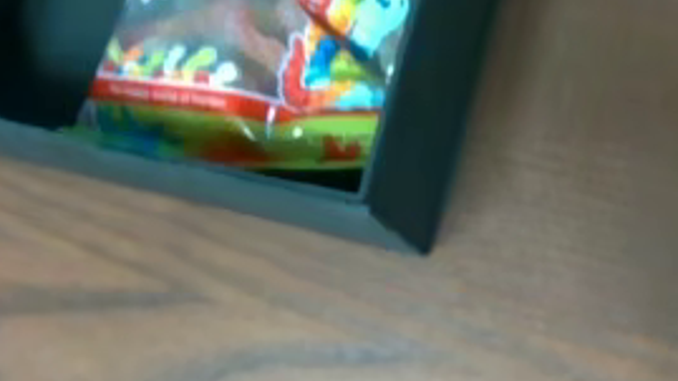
Estimate depth: the point at column 240, row 316. A rough figure will do. 31 centimetres
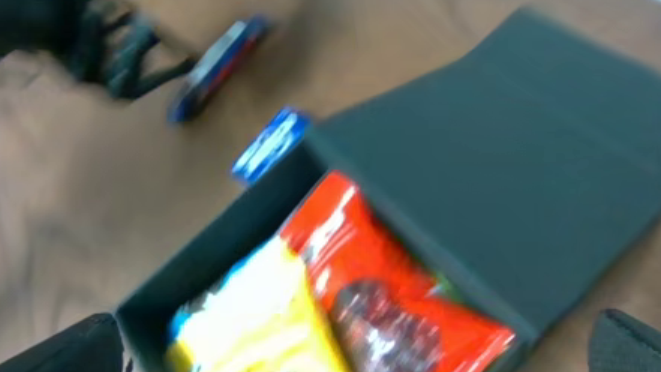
Estimate depth: the point at column 230, row 68. A rough figure will do. 51 centimetres
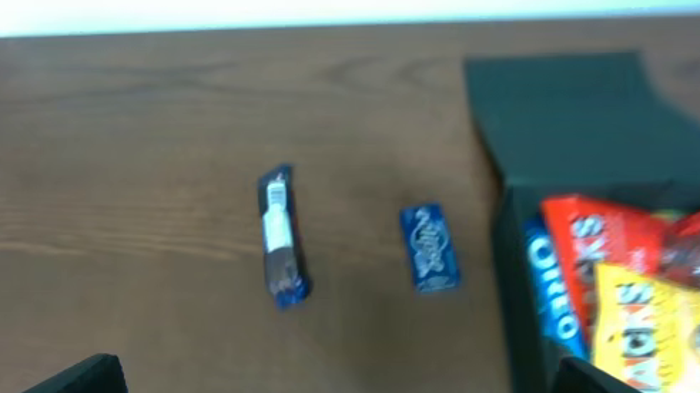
Estimate depth: the point at column 672, row 276. A rough figure will do. 33 centimetres
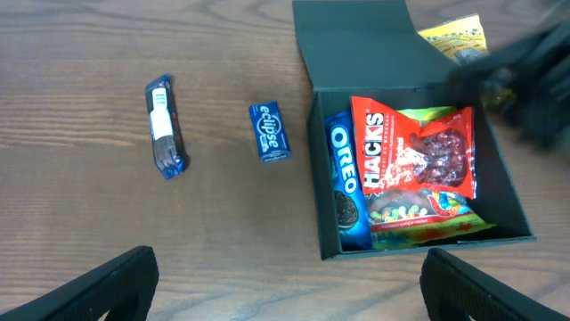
Estimate depth: the point at column 273, row 102. A rough figure will do. 39 centimetres
